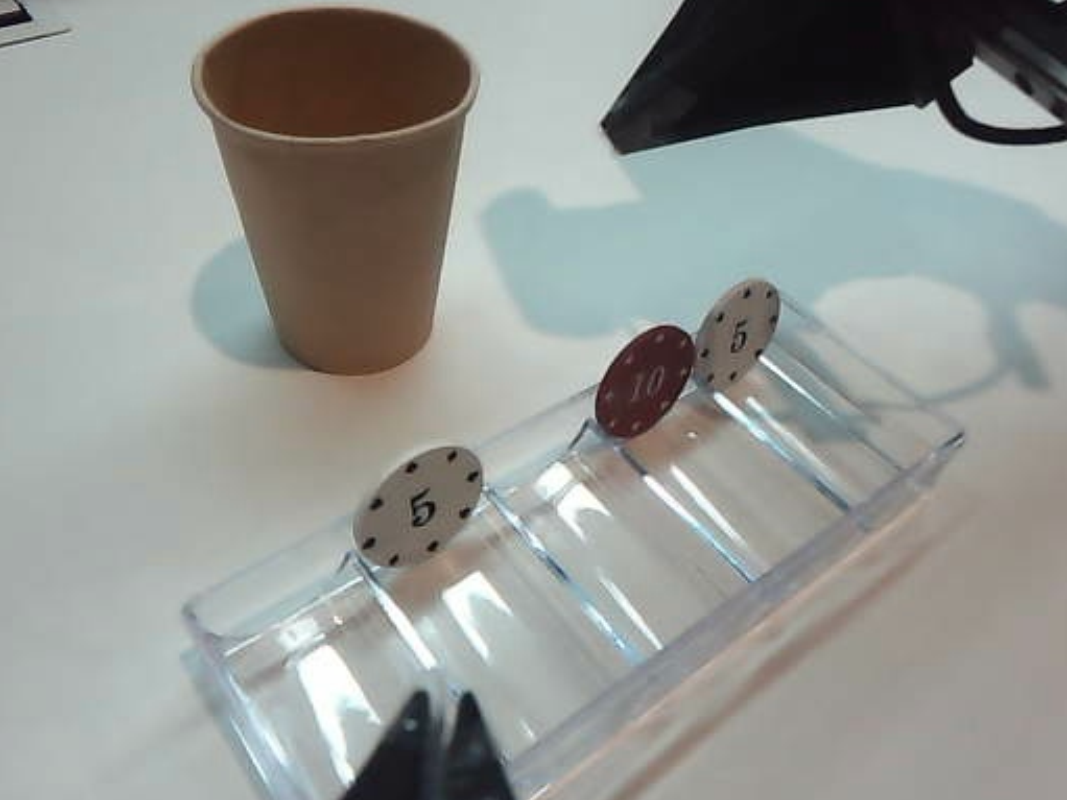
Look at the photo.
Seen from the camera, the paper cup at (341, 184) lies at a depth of 0.246 m.
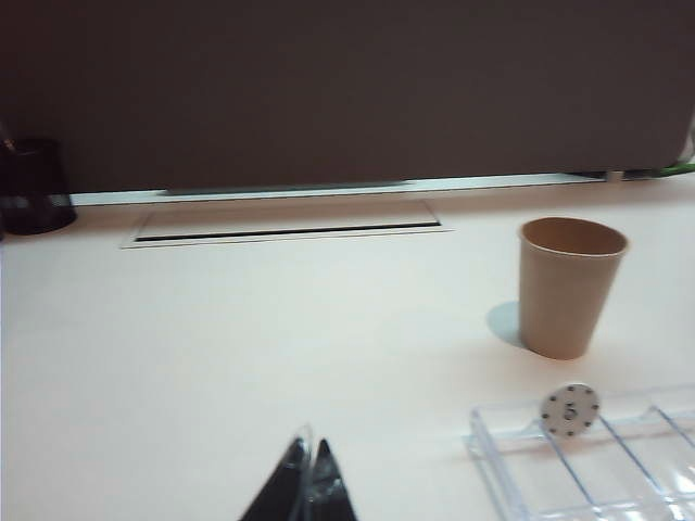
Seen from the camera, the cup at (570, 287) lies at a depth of 0.337 m.
